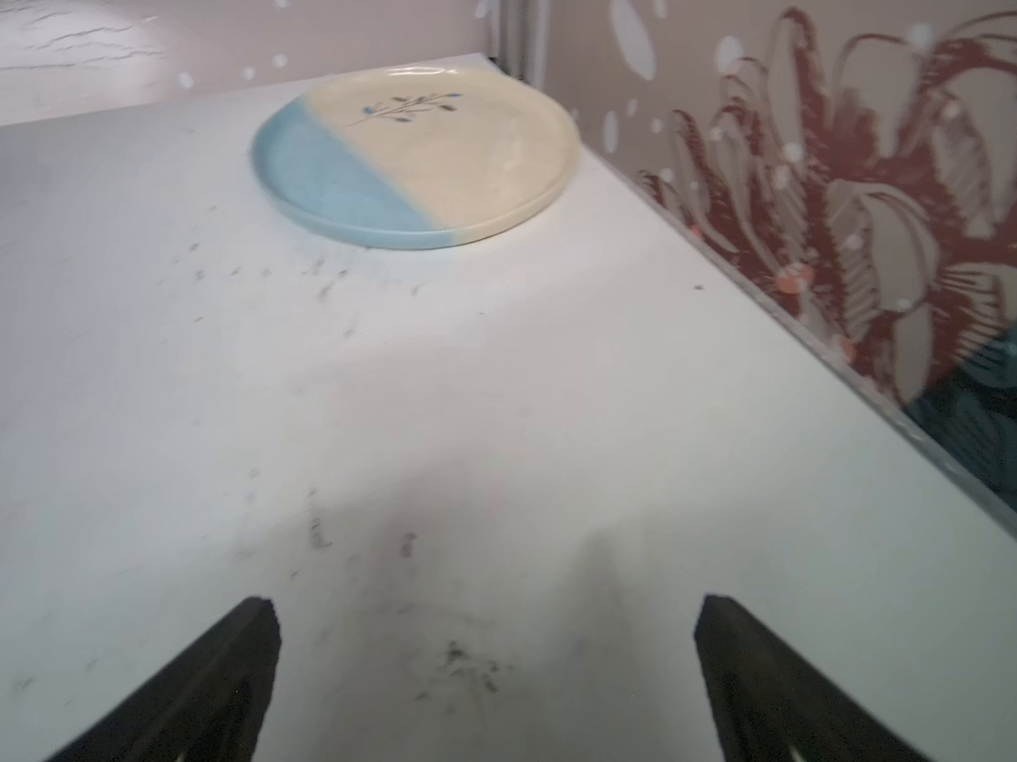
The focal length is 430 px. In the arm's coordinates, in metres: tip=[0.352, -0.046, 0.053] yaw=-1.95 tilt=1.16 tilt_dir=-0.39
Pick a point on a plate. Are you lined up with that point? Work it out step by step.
Plate: pixel (415, 150)
Where the gripper would land if it went straight down: (484, 659)
Error right in the image ≈ -0.049 m
Error up in the image ≈ 0.277 m
Image right, in the arm's axes = (cos(yaw), sin(yaw)) = (cos(-1.95), sin(-1.95)) = (-0.370, -0.929)
Image up, in the arm's axes = (-sin(yaw), cos(yaw)) = (0.929, -0.370)
Move = error right × image right + error up × image up = -0.049 × (-0.370, -0.929) + 0.277 × (0.929, -0.370) = (0.275, -0.057) m
Goal = tip + move = (0.352, -0.046) + (0.275, -0.057) = (0.627, -0.103) m
Length of the move = √(0.275² + (-0.057)²) = 0.281 m
Lined up (within 0.02 m)? 0.281 ≥ 0.02, so no
